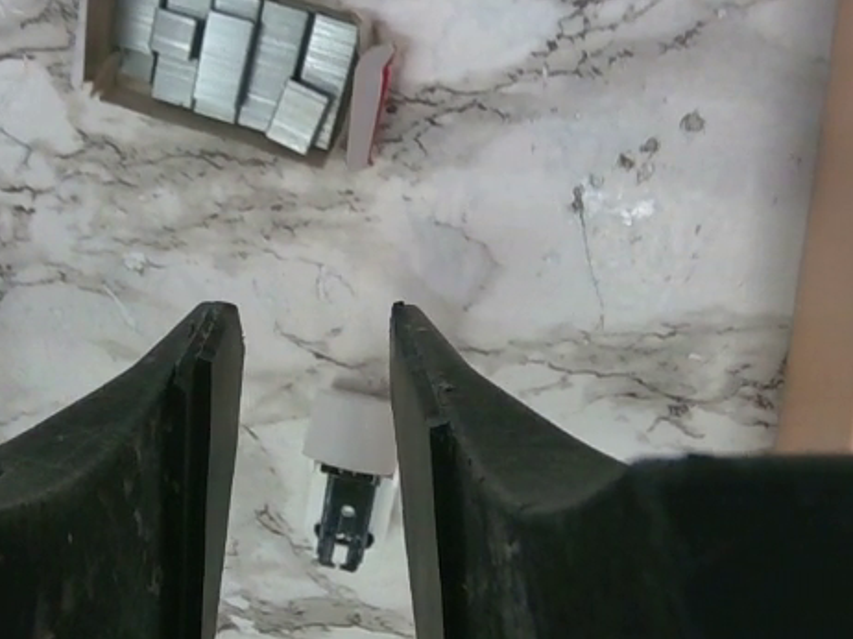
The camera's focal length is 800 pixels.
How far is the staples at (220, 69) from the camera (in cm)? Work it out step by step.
True span ~ 2.8 cm
Opposite edges: (211, 117), (231, 18)
Span in the image = sqrt((231 - 211)**2 + (117 - 18)**2) = 101 px
Distance from the camera = focal length * true span / span in the image = 800 * 2.8 / 101 = 22.2 cm
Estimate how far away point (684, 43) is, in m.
0.202
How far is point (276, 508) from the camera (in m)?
0.272
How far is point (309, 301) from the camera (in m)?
0.244
